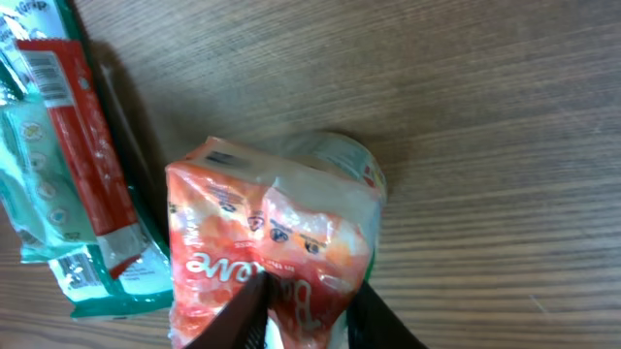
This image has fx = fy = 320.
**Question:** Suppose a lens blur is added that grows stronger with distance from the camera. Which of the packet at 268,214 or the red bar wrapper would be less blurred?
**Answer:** the packet

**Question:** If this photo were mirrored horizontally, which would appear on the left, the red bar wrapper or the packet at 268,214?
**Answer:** the packet

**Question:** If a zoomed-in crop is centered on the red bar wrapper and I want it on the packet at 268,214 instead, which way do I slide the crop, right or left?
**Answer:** right

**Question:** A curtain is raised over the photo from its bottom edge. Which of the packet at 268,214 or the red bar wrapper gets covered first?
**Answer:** the packet

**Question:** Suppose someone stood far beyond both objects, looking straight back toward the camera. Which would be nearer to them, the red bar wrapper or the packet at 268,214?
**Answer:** the red bar wrapper

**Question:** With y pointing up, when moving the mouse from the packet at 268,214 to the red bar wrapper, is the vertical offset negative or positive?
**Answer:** positive

